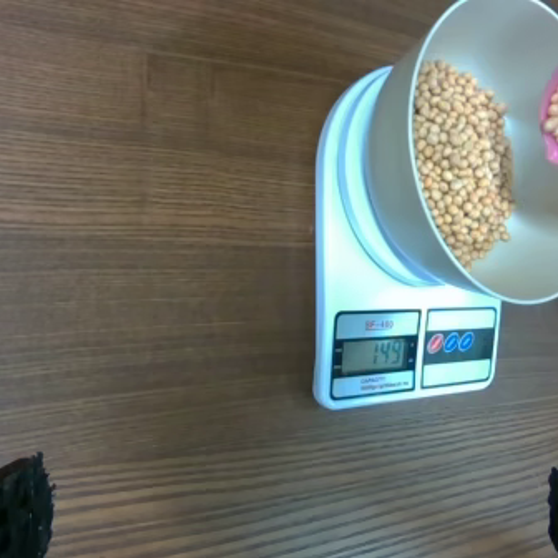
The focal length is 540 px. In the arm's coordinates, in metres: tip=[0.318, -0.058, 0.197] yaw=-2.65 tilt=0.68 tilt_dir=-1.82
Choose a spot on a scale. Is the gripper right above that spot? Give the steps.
Scale: pixel (406, 329)
Where the gripper would land: (118, 373)
Error right in the image ≈ 0.176 m
Error up in the image ≈ 0.023 m
Image right, in the arm's axes = (cos(yaw), sin(yaw)) = (cos(-2.65), sin(-2.65)) = (-0.882, -0.472)
Image up, in the arm's axes = (-sin(yaw), cos(yaw)) = (0.472, -0.882)
Move = error right × image right + error up × image up = 0.176 × (-0.882, -0.472) + 0.023 × (0.472, -0.882) = (-0.144, -0.103) m
Target = tip + move = (0.318, -0.058) + (-0.144, -0.103) = (0.174, -0.161) m
Length of the move = √((-0.144)² + (-0.103)²) = 0.177 m
Lined up (within 0.02 m)? 0.177 ≥ 0.02, so no
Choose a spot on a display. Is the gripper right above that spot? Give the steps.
Display: pixel (369, 356)
Where the gripper would land: (118, 373)
Error right in the image ≈ 0.147 m
Error up in the image ≈ 0.006 m
Image right, in the arm's axes = (cos(yaw), sin(yaw)) = (cos(-2.65), sin(-2.65)) = (-0.882, -0.472)
Image up, in the arm's axes = (-sin(yaw), cos(yaw)) = (0.472, -0.882)
Move = error right × image right + error up × image up = 0.147 × (-0.882, -0.472) + 0.006 × (0.472, -0.882) = (-0.127, -0.075) m
Target = tip + move = (0.318, -0.058) + (-0.127, -0.075) = (0.191, -0.133) m
Length of the move = √((-0.127)² + (-0.075)²) = 0.147 m
Lined up (within 0.02 m)? 0.147 ≥ 0.02, so no
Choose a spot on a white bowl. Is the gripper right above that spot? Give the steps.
White bowl: pixel (505, 40)
Where the gripper would land: (118, 373)
Error right in the image ≈ 0.202 m
Error up in the image ≈ 0.195 m
Image right, in the arm's axes = (cos(yaw), sin(yaw)) = (cos(-2.65), sin(-2.65)) = (-0.882, -0.472)
Image up, in the arm's axes = (-sin(yaw), cos(yaw)) = (0.472, -0.882)
Move = error right × image right + error up × image up = 0.202 × (-0.882, -0.472) + 0.195 × (0.472, -0.882) = (-0.086, -0.267) m
Target = tip + move = (0.318, -0.058) + (-0.086, -0.267) = (0.232, -0.325) m
Length of the move = √((-0.086)² + (-0.267)²) = 0.281 m
Lined up (within 0.02 m)? 0.281 ≥ 0.02, so no
